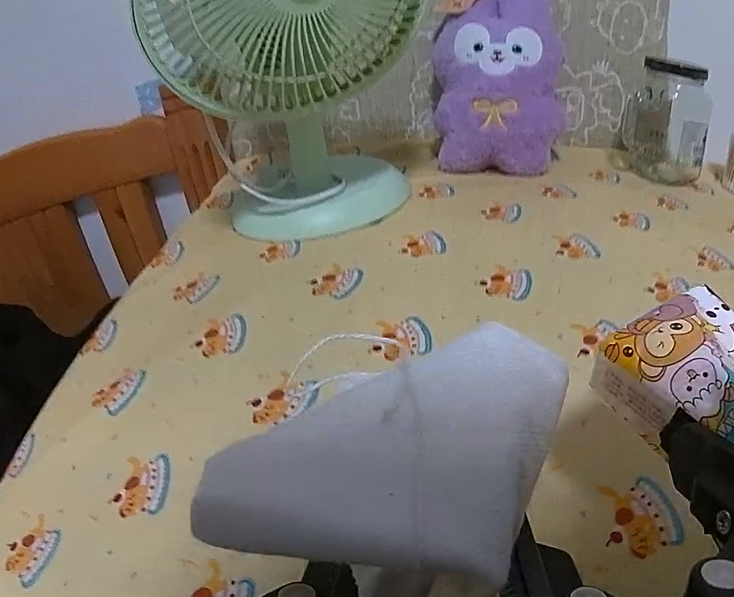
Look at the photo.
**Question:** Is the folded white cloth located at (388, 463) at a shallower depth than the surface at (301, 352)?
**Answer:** Yes.

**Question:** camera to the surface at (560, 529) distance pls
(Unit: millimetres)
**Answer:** I'd say 168 millimetres.

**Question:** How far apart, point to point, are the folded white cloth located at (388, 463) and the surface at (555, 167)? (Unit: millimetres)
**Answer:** Around 509 millimetres.

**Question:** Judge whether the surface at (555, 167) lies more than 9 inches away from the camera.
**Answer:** Yes.

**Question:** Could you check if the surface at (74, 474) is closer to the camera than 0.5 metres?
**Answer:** Yes.

